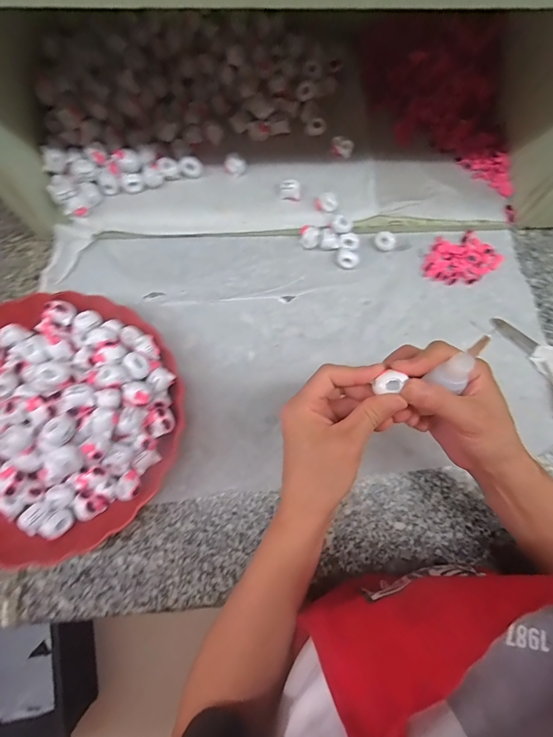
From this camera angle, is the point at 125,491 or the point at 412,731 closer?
the point at 412,731

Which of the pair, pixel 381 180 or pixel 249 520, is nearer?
pixel 249 520

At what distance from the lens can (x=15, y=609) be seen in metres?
0.332

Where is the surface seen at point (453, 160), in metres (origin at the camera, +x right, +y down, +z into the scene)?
(0.226, -0.266, 0.457)

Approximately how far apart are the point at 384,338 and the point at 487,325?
0.410 feet

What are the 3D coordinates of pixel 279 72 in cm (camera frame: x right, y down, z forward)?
(0.4, -37.1, 44.8)

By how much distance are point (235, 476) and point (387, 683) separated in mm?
220

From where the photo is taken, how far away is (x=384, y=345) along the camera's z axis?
40.5 cm

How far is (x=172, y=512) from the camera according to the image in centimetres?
35.5

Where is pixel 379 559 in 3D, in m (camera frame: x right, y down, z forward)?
(0.101, 0.187, 0.351)

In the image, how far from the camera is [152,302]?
40.6cm

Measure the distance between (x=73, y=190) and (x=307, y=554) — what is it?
436 millimetres

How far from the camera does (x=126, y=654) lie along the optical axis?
1.003 meters

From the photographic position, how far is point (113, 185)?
1.351ft

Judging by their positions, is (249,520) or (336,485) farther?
(249,520)

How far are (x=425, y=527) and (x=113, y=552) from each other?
308mm

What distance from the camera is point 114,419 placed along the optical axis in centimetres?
31.6

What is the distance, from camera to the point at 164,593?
0.336 metres

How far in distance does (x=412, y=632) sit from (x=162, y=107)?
22.00 inches

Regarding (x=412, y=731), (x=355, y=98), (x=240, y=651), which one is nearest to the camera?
(x=412, y=731)

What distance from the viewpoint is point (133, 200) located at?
0.425 metres

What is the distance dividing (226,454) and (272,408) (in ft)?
0.224

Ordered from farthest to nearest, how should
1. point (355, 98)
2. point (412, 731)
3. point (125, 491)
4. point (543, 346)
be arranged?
1. point (355, 98)
2. point (543, 346)
3. point (125, 491)
4. point (412, 731)
